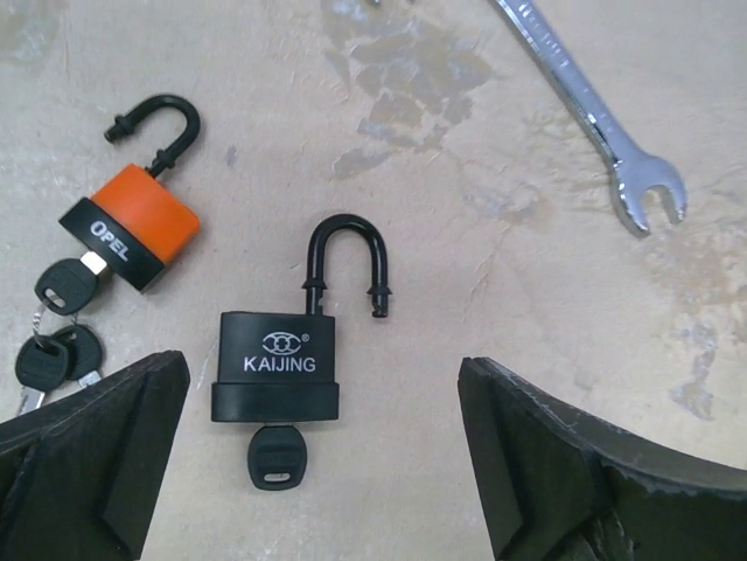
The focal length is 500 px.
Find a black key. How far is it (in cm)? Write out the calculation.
Pixel: (65, 286)
Opposite edges: (47, 306), (86, 267)
Size in pixels = √((86 - 47)² + (306 - 267)²) = 55 px
Physical size ≈ 2.3 cm
Distance from the camera = focal length × physical size / size in pixels = 500 × 2.3 / 55 = 20.9 cm
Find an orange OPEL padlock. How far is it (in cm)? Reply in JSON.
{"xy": [134, 224], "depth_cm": 21.7}
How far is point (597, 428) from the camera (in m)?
0.090
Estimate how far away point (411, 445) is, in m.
0.257
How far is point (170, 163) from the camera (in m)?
0.235
